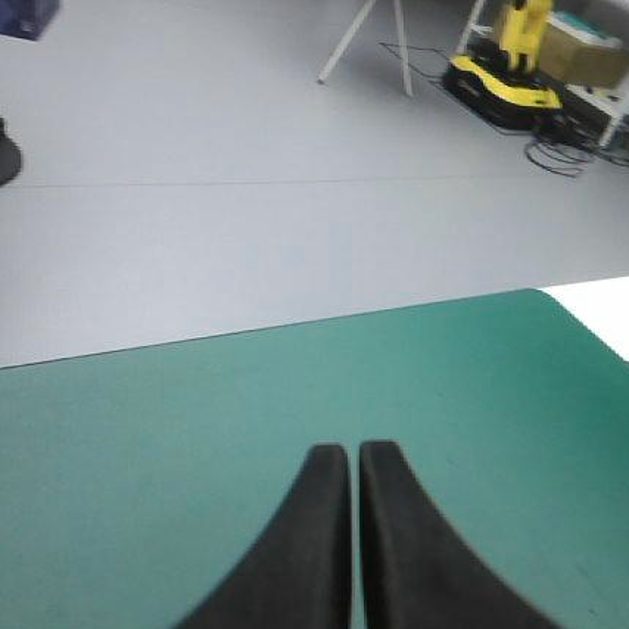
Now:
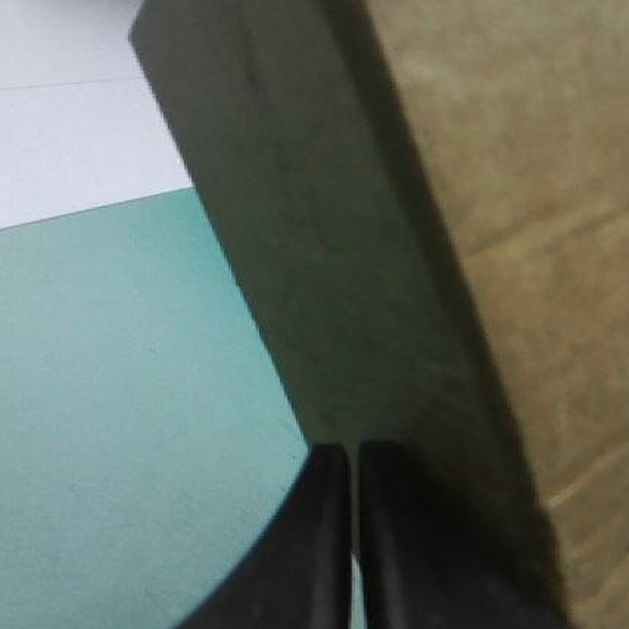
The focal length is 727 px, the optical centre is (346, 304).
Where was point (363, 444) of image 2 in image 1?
on the gripper
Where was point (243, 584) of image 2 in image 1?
on the gripper
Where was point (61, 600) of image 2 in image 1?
out of view
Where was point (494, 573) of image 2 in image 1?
on the gripper
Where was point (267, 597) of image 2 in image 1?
on the gripper
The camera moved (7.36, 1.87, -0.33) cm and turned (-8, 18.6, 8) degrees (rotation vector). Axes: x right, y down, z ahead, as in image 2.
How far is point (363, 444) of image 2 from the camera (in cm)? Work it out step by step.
Match in image 1: it moves with the camera, so can't triangulate
Depth: about 11.5 cm
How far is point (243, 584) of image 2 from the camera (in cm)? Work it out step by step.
Match in image 1: it moves with the camera, so can't triangulate
Depth: about 7.7 cm
